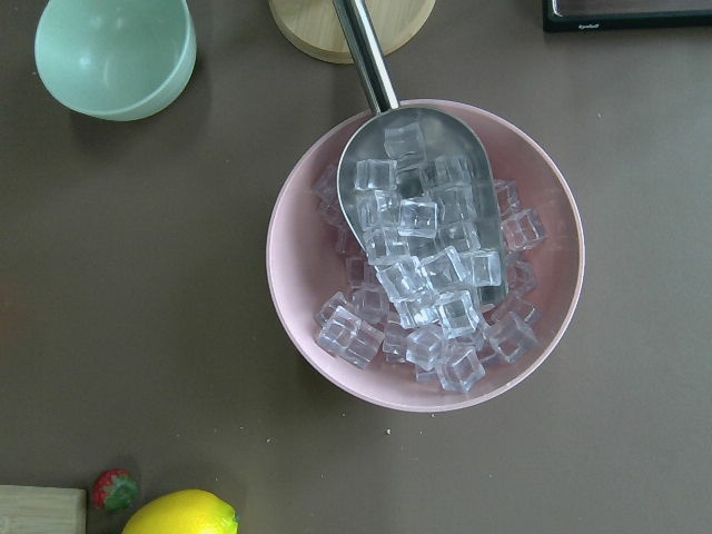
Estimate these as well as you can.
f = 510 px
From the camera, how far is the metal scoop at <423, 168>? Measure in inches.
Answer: 13
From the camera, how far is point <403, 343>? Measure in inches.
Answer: 14
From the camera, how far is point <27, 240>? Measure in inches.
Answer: 18
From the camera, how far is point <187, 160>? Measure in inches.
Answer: 18
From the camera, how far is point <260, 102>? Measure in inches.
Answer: 18
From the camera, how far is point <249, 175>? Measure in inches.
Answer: 18
